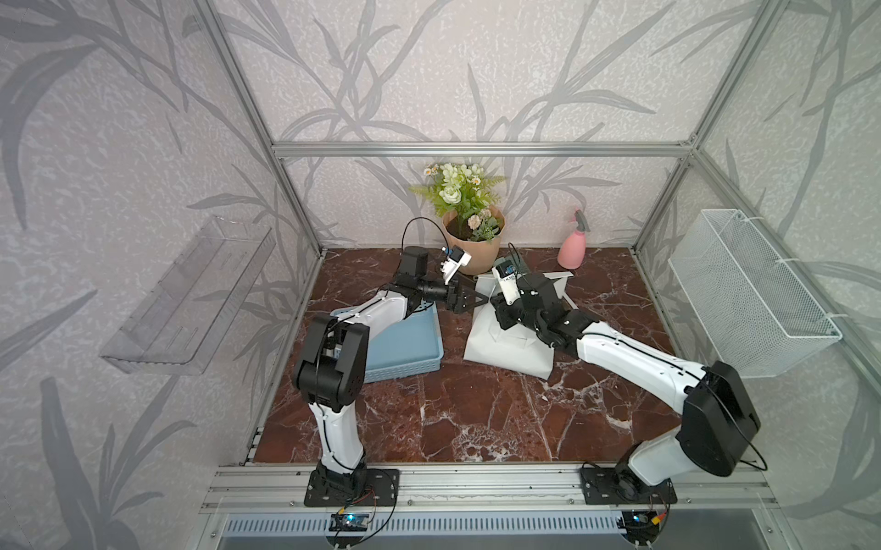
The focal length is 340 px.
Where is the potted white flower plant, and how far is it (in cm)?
(465, 195), 94.3 cm
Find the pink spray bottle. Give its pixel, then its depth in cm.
(571, 255), 114.6 cm
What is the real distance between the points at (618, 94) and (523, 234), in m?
0.513
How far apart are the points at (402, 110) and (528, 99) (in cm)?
33.4
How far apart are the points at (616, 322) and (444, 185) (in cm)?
65.6
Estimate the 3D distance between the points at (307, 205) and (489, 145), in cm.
62.9
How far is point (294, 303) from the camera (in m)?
1.133
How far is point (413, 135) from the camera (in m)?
0.955
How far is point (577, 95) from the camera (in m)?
0.877
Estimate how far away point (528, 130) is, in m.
0.951
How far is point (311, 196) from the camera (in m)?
1.101
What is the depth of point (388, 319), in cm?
64.9
